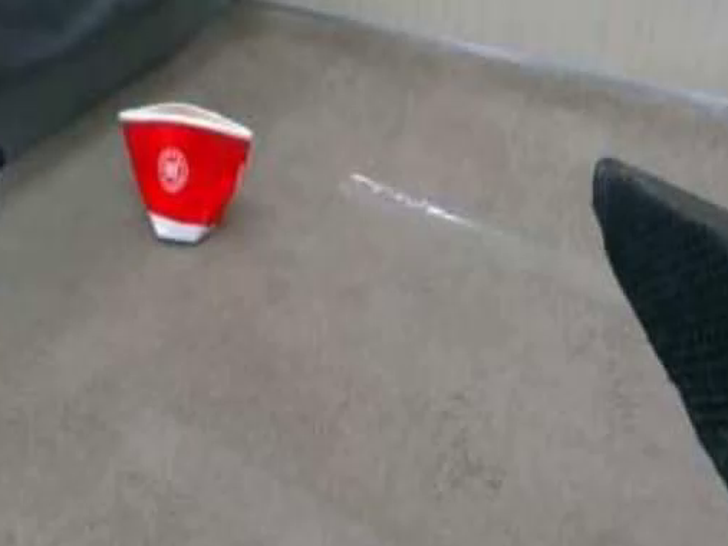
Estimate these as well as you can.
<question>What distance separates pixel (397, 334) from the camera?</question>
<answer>About 70.1cm.</answer>
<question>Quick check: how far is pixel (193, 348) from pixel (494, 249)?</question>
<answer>About 35.0cm.</answer>
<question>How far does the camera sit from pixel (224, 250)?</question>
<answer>About 76.5cm.</answer>
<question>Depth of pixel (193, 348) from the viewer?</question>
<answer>About 65.7cm.</answer>
